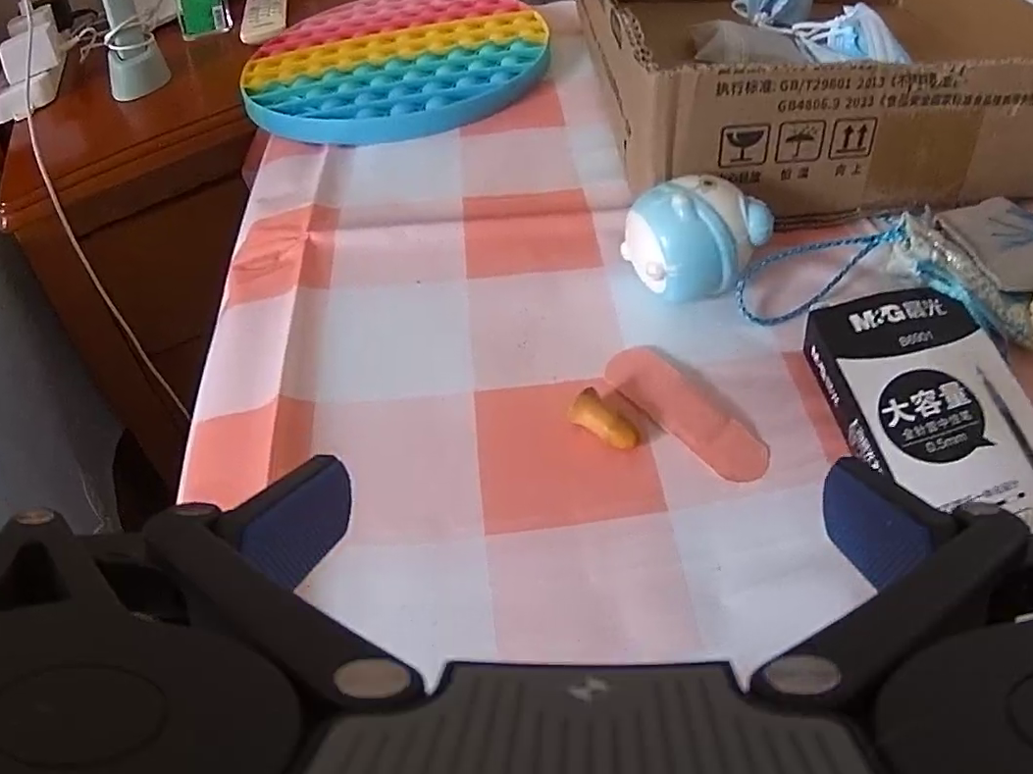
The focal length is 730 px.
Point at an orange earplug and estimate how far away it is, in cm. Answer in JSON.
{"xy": [603, 416], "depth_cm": 22.9}
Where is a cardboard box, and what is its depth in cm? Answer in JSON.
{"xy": [871, 121], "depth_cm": 27.8}
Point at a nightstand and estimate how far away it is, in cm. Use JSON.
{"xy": [135, 142], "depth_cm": 48.9}
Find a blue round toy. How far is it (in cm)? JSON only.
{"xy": [694, 243], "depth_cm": 25.2}
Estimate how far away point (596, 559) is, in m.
0.203
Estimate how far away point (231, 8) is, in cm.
67.1
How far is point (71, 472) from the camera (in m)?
0.446
